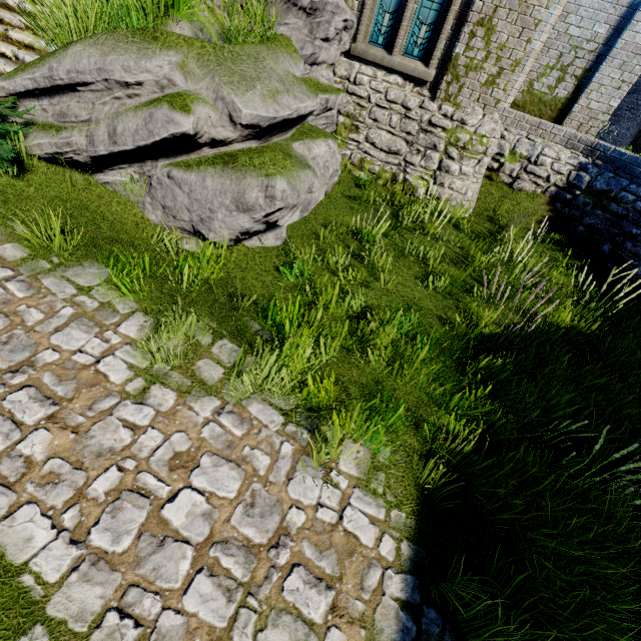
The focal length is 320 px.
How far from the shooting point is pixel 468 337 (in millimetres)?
5098

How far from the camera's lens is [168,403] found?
3123mm

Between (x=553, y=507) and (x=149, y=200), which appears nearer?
(x=553, y=507)

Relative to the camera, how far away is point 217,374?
3.50 metres

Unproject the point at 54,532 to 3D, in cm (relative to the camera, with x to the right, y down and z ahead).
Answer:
(-188, 150, 227)

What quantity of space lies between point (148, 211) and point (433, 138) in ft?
24.7

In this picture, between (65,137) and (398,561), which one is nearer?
(398,561)

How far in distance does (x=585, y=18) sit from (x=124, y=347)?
1360 cm

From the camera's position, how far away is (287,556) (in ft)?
8.47

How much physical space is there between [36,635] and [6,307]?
286 centimetres

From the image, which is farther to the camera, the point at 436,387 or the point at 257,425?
the point at 436,387

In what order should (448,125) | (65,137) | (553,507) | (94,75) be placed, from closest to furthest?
(553,507)
(94,75)
(65,137)
(448,125)

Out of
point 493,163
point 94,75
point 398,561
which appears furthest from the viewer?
point 493,163

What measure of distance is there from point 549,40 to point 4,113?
1294cm

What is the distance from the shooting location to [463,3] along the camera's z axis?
7.38 meters

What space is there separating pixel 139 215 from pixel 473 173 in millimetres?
8338

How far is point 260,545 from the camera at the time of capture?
2574 mm

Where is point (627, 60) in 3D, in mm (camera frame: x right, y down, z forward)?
(8291, -7020, 8656)

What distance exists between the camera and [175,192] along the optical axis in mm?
4793

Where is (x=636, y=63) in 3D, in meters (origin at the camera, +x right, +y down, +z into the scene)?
(8.50, -6.91, 8.62)

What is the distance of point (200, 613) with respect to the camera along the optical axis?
7.25ft

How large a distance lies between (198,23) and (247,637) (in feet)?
24.5

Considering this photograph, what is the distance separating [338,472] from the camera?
10.4ft
